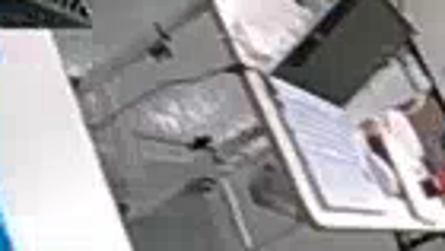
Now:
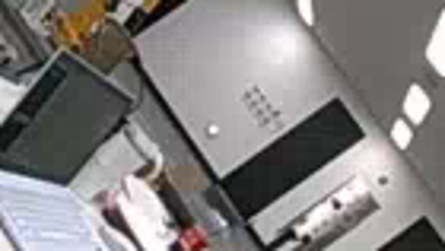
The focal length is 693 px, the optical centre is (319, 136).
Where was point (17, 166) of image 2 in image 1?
[305, 84]
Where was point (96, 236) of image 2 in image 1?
[364, 161]
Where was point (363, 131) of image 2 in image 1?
out of view
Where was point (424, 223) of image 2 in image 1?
out of view
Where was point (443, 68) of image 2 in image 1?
out of view
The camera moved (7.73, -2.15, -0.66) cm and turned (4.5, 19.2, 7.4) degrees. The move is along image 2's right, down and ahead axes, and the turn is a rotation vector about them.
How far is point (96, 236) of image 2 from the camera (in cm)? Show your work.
In image 1: (364, 161)
Lens distortion: small
With the camera's turn undone = (364, 161) rotated by (-4.5, -19.2, -7.4) degrees = (134, 227)
Disparity in x = 134 - 96 = 38 px
Pixels from centre = 134 - 319 = -185 px
Depth = (focal length · move right - pixels from centre · move ahead) / disparity = (693 · 7.73 - (-185) · (-0.66)) / 38 = (5356.89 - 122.1) / 38 = 5234.79 / 38 = 137.8 cm
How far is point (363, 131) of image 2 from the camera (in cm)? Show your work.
In image 1: out of view, so can't triangulate
Depth by eye ≈ 963.3 cm
